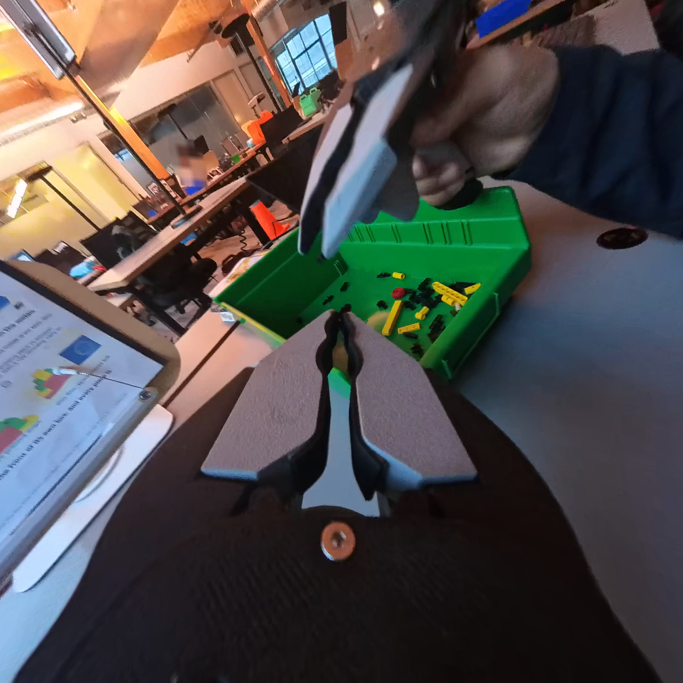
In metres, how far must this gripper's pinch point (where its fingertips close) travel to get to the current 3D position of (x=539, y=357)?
0.184

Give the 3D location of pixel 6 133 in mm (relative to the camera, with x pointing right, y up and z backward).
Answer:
(-5316, 3304, -4553)

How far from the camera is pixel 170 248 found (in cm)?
153.8

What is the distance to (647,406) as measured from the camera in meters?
0.181

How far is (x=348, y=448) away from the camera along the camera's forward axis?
0.256 meters

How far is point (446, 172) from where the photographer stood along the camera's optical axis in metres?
0.212

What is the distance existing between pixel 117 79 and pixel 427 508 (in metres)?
7.423

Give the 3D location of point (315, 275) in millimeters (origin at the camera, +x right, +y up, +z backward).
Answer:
(-41, 105, -454)

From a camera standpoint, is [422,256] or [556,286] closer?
[556,286]

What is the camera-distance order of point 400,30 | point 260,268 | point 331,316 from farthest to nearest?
point 260,268, point 400,30, point 331,316

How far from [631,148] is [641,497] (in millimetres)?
231

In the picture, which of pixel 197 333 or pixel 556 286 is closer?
pixel 556 286

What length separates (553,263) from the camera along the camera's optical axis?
0.294 m

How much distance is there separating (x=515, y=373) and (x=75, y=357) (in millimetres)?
461

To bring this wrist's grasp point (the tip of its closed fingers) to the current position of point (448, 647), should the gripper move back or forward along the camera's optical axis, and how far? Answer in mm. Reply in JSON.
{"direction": "back", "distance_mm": 113}

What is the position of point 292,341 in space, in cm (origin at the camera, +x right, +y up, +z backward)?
(-1.9, 0.0, -10.8)

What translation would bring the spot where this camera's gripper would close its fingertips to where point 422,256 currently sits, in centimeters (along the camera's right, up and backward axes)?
(9.8, 8.7, -19.2)

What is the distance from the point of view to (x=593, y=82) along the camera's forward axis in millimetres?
197

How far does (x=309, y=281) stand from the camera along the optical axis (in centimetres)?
45.1

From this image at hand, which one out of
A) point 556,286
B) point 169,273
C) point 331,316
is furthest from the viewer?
point 169,273

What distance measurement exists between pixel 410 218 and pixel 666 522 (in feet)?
0.709

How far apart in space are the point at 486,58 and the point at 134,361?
43.6 cm

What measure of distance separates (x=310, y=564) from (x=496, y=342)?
0.862 ft

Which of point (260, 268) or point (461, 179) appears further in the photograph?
point (260, 268)

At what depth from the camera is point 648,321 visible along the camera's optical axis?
215 millimetres

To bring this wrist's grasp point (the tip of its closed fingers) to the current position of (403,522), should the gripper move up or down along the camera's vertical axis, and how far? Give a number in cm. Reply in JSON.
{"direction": "down", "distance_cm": 4.8}

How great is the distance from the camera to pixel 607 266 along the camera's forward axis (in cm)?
26.3
